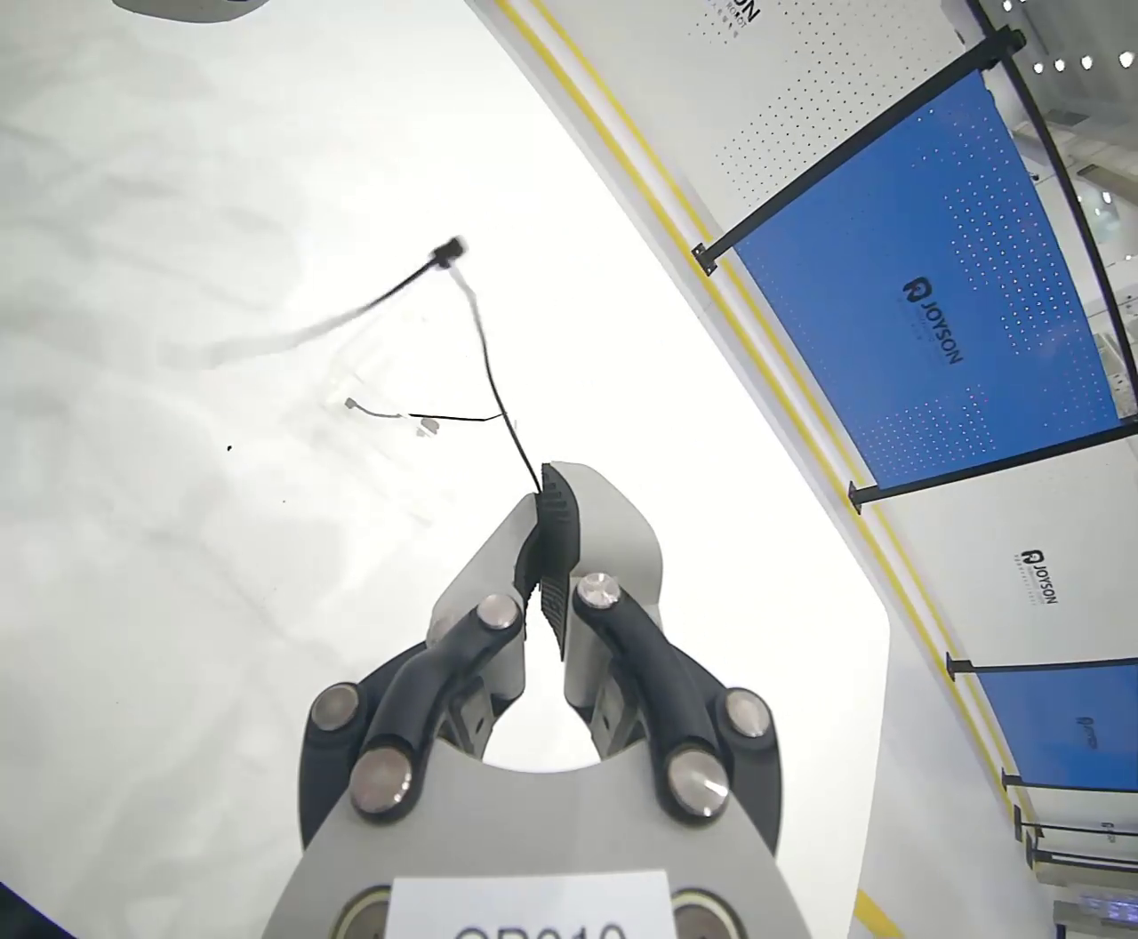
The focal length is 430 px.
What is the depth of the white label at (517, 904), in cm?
4.9
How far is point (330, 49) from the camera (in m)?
0.279
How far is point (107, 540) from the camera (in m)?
0.158
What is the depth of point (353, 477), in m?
0.219
